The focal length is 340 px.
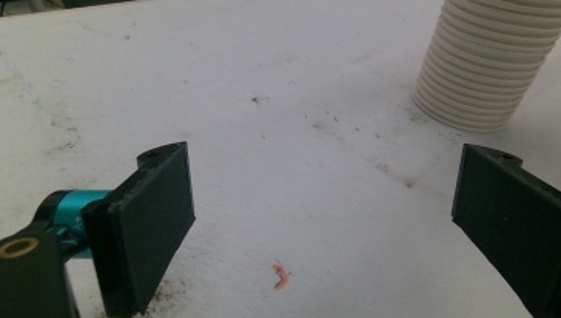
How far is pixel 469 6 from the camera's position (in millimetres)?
194

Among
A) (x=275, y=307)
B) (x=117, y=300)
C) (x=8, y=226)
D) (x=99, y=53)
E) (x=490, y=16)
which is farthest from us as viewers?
(x=99, y=53)

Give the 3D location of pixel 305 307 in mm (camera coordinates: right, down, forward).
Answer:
(10, 57, 128)

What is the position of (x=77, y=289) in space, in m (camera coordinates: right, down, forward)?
(-0.075, 0.048, 0.126)

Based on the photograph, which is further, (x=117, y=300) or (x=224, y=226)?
(x=224, y=226)

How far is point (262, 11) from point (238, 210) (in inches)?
12.19

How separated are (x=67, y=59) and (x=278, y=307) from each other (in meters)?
0.256

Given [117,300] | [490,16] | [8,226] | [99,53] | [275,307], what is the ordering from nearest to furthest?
[117,300] < [275,307] < [8,226] < [490,16] < [99,53]

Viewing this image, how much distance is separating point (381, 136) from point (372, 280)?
0.351ft

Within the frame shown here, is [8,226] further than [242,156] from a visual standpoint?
No

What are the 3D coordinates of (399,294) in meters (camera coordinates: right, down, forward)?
(0.049, 0.055, 0.134)

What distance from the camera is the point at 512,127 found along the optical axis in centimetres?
24.2

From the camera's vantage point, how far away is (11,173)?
0.170m

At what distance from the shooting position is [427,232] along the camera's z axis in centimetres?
16.0

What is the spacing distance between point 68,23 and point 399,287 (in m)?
0.358

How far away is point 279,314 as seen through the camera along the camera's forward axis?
0.411 ft

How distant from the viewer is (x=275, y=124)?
0.722 feet

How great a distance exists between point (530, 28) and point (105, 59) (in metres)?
0.297

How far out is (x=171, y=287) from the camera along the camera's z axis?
0.427ft

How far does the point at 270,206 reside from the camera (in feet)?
0.543

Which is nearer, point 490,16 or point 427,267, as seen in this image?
point 427,267

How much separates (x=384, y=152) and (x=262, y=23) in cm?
23.1

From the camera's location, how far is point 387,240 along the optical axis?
15.5 centimetres
